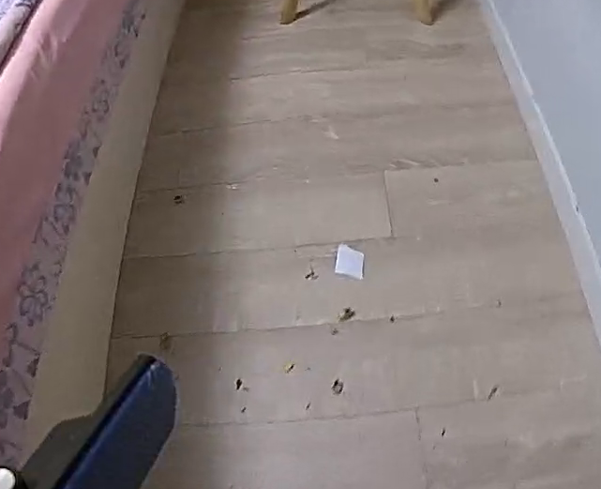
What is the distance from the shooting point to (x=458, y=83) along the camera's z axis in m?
1.261

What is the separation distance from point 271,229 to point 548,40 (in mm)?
644

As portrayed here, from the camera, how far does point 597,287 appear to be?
0.885 metres

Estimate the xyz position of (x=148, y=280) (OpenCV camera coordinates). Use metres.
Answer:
(-0.286, 0.068, 1.055)

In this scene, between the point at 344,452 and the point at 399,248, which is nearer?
the point at 344,452

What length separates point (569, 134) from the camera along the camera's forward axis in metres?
0.941

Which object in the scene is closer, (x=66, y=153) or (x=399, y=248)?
(x=66, y=153)

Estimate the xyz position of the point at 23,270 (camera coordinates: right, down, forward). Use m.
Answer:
(-0.358, 0.037, 0.680)

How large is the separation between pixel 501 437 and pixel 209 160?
79.2 cm

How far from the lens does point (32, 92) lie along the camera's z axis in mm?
724

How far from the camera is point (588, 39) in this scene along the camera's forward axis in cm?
80.1

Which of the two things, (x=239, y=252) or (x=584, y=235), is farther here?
(x=239, y=252)

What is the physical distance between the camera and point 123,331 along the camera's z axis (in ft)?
3.281

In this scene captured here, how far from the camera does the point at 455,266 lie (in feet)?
3.262

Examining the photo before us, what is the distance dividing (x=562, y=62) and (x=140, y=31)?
34.44 inches

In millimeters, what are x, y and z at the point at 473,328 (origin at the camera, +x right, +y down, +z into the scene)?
(286, 144, 924)

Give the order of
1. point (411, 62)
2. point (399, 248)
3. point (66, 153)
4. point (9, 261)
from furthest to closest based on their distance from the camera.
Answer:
point (411, 62) > point (399, 248) > point (66, 153) > point (9, 261)

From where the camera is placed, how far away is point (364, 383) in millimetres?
898

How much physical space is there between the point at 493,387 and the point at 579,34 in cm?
60.3

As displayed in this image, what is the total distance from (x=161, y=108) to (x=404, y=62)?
0.591 metres

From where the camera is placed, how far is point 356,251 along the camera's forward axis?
3.402ft

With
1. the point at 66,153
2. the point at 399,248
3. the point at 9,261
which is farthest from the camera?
the point at 399,248
